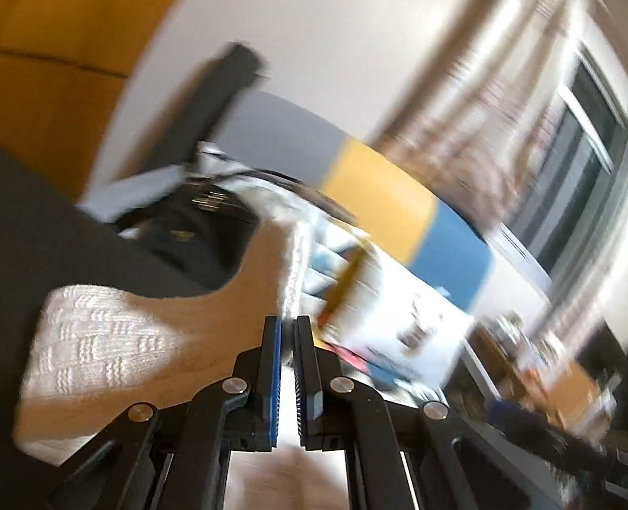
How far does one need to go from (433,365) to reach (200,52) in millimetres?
1451

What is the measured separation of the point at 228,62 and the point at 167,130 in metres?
0.32

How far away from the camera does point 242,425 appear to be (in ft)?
0.23

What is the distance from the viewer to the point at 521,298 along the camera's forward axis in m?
1.40

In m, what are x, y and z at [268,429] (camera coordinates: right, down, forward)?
(-0.011, 0.046, 0.070)

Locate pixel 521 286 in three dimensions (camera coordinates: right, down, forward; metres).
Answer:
(1.153, 0.175, 1.389)

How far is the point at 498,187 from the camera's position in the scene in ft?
3.10

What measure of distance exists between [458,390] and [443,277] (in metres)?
0.77

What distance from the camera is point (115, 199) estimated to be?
1.621 ft

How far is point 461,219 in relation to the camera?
1.06 meters

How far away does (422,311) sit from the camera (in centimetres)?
90.2

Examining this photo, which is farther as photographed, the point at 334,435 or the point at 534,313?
the point at 534,313

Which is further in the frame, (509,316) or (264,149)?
(509,316)

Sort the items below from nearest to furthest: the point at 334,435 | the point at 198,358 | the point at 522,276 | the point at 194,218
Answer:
the point at 334,435
the point at 198,358
the point at 194,218
the point at 522,276

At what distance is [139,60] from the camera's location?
3.042 ft

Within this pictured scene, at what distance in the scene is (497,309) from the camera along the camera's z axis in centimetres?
139.3

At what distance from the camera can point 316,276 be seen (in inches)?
32.50

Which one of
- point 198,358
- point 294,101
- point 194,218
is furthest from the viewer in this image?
point 294,101

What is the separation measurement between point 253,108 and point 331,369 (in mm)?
940

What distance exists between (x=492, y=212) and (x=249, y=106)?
93.2cm

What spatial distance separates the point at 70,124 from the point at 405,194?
123.5cm

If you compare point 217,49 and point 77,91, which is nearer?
point 77,91

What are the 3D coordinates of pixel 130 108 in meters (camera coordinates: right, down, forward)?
(-0.768, -0.632, 1.012)
